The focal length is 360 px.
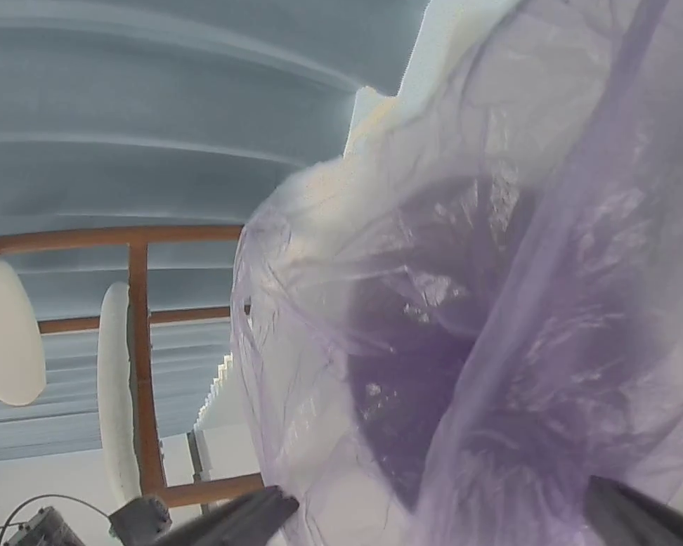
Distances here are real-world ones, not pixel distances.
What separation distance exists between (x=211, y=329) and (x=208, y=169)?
75.3cm

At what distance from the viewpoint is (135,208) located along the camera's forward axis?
670mm

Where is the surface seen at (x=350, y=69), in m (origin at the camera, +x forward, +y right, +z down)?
(0.516, 0.002, -0.300)

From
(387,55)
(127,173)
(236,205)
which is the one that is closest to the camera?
(387,55)

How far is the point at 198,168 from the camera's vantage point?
2.281 ft

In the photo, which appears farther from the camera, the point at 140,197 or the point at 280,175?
the point at 280,175

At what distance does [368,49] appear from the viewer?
50.9 cm

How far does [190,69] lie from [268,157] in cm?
19.4

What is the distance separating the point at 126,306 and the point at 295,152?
0.374m

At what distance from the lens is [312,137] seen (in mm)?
662

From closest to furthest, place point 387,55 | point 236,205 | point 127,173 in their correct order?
point 387,55 → point 127,173 → point 236,205

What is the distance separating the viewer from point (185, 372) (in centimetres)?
168.1

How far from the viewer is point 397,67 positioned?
540 millimetres

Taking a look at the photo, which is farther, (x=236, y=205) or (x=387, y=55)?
(x=236, y=205)

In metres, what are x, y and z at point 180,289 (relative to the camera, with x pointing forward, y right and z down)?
(0.930, -0.411, 0.035)

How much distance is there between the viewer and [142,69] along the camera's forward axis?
498 millimetres

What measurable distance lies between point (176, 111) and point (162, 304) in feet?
1.730

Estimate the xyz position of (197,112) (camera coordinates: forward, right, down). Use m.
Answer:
(0.561, -0.234, -0.251)

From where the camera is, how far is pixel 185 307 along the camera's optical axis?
0.955m

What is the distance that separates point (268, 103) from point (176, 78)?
151mm

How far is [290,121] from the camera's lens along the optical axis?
2.079ft
